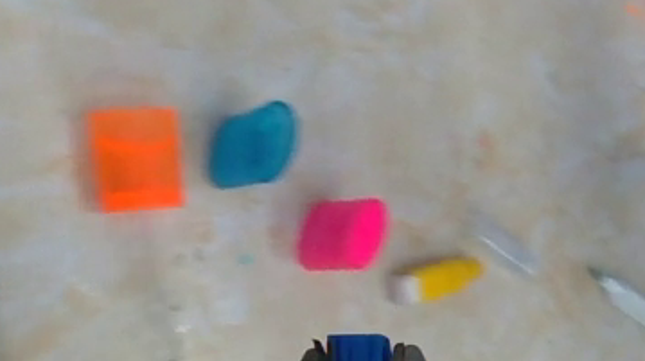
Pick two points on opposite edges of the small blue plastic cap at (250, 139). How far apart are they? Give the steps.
Real size ≈ 2.3 cm
Edge pixels: (246, 111), (257, 182)
Apparent size = sqrt((257 - 246)^2 + (182 - 111)^2) = 72 px
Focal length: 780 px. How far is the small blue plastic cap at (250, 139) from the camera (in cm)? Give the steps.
Distance from the camera = focal length * real size / apparent size = 780 * 2.3 / 72 = 24.9 cm
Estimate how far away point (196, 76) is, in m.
0.26
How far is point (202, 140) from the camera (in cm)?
25.9
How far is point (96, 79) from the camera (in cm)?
23.8
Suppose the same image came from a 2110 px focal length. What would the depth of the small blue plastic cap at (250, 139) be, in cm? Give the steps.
Distance from the camera = focal length * real size / apparent size = 2110 * 2.3 / 72 = 67.4 cm
